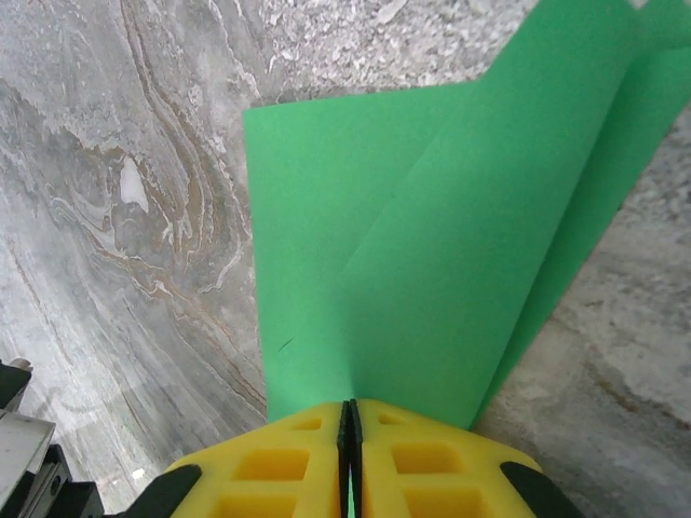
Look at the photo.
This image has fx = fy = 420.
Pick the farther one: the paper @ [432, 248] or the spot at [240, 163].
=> the spot at [240, 163]
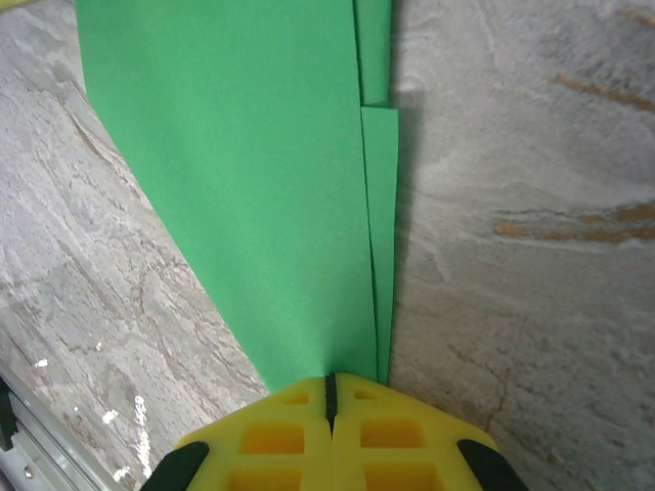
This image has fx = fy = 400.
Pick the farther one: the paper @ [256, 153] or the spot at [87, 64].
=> the spot at [87, 64]
